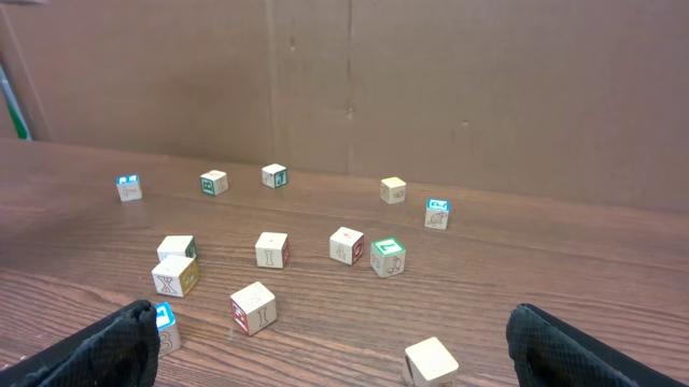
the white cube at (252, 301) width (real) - 4 centimetres
